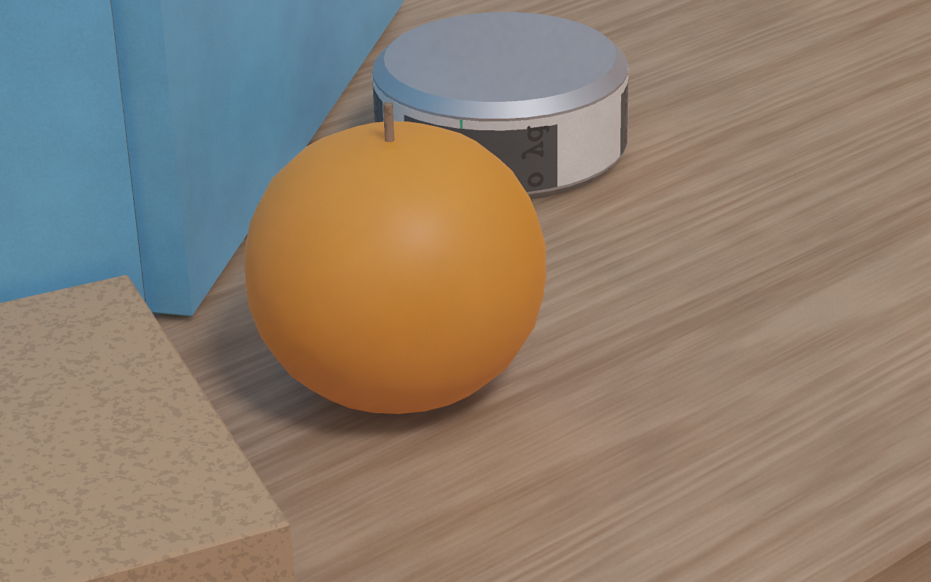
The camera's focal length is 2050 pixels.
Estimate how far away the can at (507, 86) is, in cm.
70.5
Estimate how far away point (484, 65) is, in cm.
66.9
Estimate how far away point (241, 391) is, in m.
0.563
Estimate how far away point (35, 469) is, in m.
0.493
